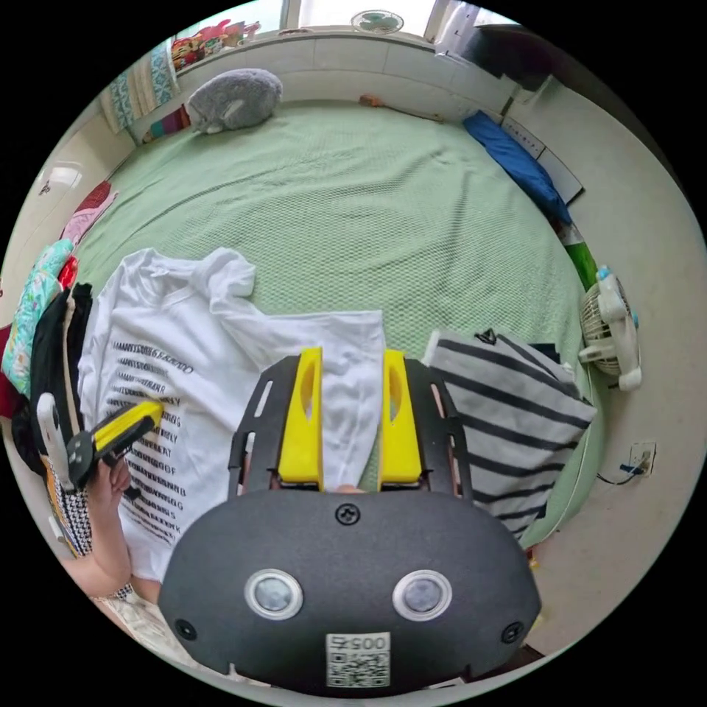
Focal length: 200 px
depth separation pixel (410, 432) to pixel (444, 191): 24.3 cm
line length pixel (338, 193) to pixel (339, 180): 4.3 cm
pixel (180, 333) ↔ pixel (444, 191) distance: 53.1 cm
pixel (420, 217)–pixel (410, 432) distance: 35.2 cm
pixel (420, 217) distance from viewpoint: 28.6 cm
